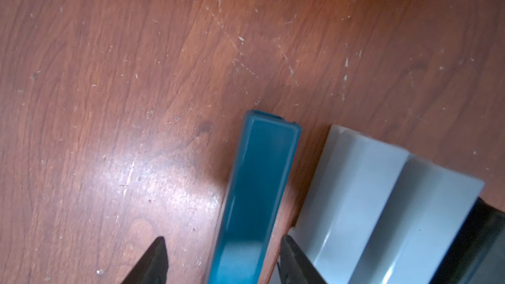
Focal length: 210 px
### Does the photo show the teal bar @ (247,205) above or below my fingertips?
above

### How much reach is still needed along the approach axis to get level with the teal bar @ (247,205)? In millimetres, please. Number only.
19

